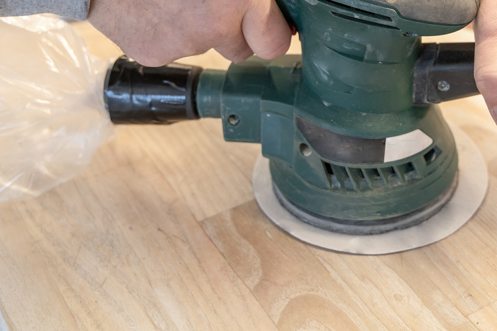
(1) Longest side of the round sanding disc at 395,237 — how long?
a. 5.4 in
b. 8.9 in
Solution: a.
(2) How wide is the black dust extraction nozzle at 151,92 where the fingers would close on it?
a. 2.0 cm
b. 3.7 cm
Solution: b.
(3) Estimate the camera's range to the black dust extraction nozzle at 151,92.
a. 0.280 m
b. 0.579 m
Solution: b.
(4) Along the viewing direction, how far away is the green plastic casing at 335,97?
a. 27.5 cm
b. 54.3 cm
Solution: b.
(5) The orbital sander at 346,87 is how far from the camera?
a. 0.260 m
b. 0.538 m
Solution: b.
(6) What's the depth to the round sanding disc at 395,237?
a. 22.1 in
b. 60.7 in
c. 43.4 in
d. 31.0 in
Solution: a.
